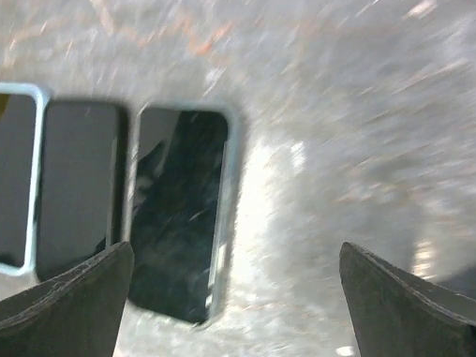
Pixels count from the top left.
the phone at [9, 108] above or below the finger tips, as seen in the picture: Above.
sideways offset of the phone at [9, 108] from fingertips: Left: 18.3 centimetres.
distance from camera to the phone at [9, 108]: 29.4 centimetres.
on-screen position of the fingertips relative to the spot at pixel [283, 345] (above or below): Above.
